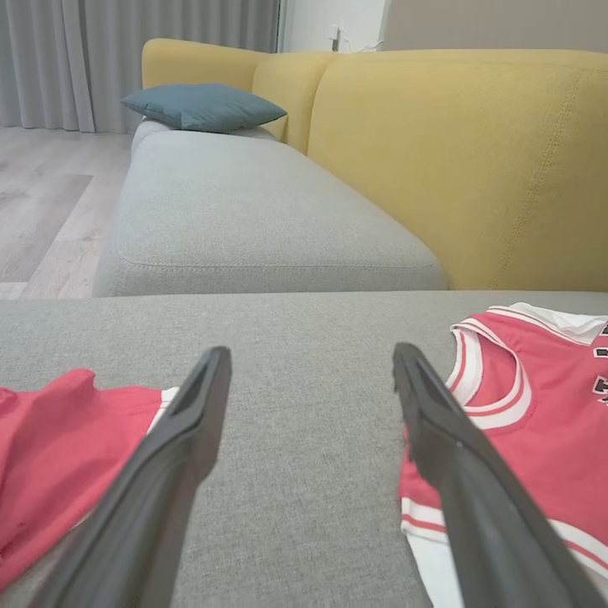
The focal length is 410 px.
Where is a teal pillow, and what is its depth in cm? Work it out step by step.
Position in the image: (209, 106)
Endpoints: (129, 107), (279, 107)
Size in the image = 279 - 129 = 150 px
Physical size ≈ 59.2 cm
Depth = focal length · physical size / size in the image = 410 · 59.2 / 150 = 161.8 cm
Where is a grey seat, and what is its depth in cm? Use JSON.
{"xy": [295, 539], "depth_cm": 20.0}
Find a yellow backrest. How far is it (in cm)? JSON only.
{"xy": [509, 146], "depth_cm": 61.9}
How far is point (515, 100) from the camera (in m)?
0.616
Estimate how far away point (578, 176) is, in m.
0.591
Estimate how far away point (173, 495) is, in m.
0.070
